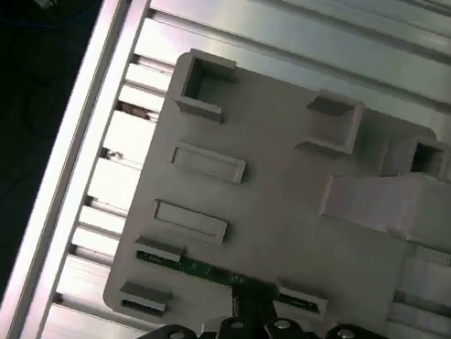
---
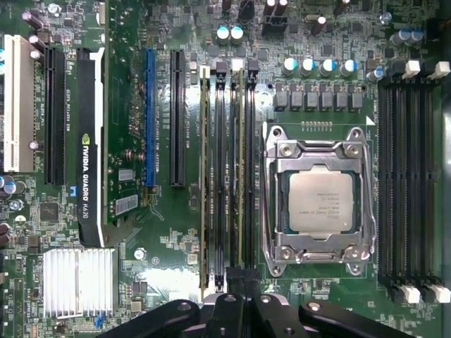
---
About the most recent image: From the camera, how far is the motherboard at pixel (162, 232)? 0.189m
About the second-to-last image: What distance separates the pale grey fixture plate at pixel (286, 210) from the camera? 0.283m
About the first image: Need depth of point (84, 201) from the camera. 0.290m
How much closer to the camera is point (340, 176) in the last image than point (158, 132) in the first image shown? 0.096m
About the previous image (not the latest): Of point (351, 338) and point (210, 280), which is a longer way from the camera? point (210, 280)
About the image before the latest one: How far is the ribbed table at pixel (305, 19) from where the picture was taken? 0.294m
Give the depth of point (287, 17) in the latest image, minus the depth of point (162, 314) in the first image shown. -0.067m
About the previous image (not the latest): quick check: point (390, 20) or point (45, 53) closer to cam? point (390, 20)
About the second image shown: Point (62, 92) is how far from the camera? 0.187m
